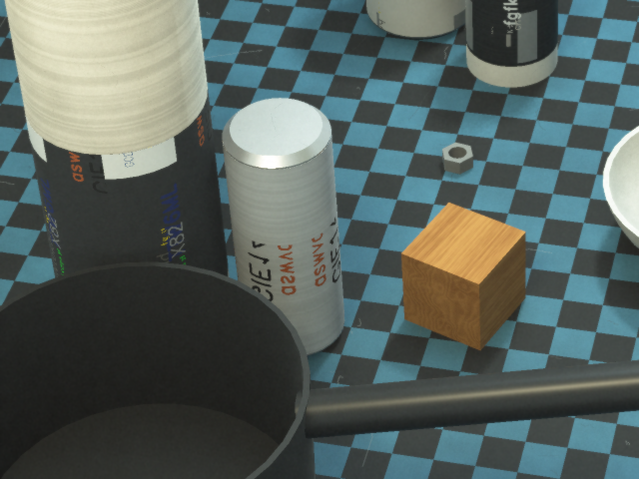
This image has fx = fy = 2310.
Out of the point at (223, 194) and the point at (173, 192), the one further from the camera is the point at (223, 194).
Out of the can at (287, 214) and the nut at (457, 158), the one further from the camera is the nut.
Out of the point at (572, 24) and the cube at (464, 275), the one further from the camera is the point at (572, 24).
